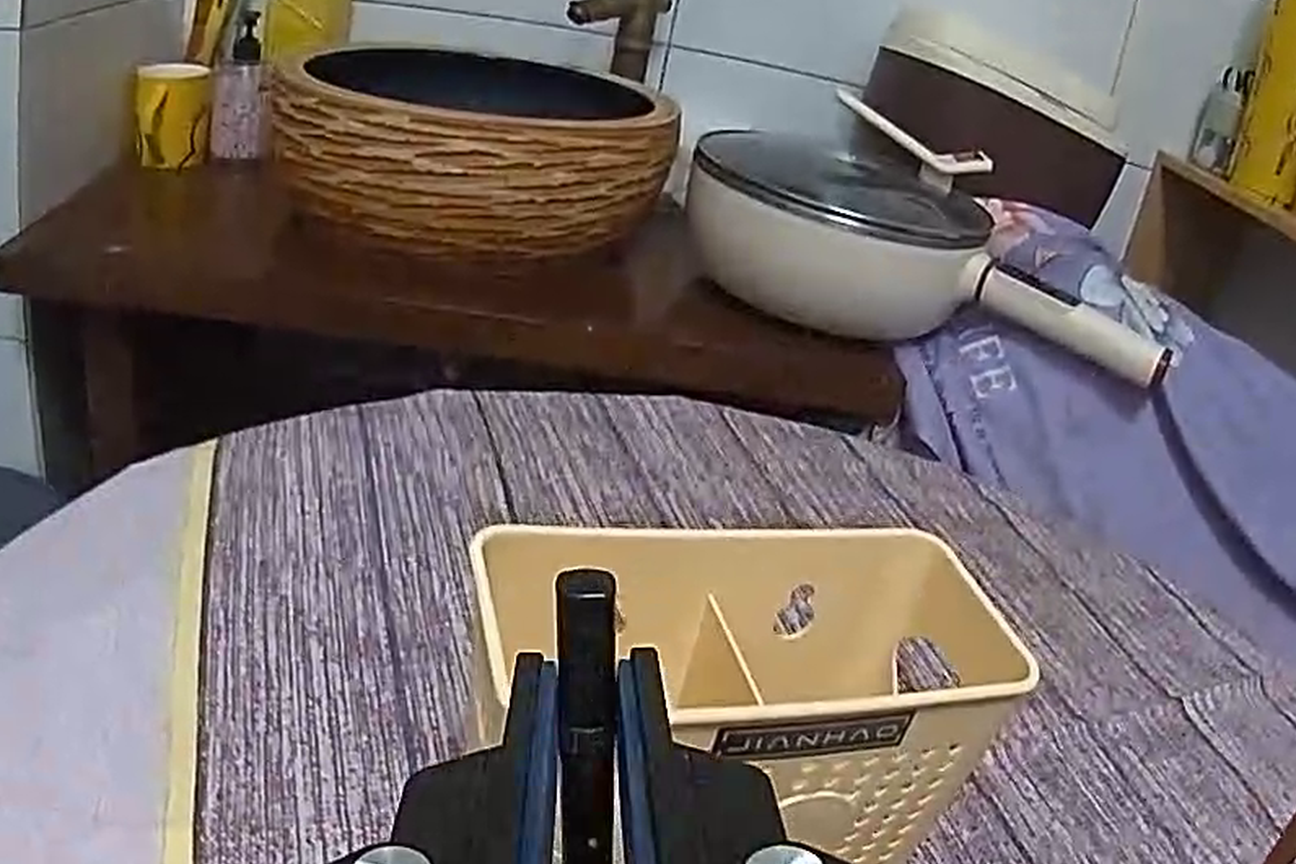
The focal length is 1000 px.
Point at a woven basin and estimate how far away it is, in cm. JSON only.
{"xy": [451, 153], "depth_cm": 74.8}
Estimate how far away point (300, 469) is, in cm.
51.6
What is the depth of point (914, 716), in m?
0.23
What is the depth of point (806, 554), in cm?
28.5
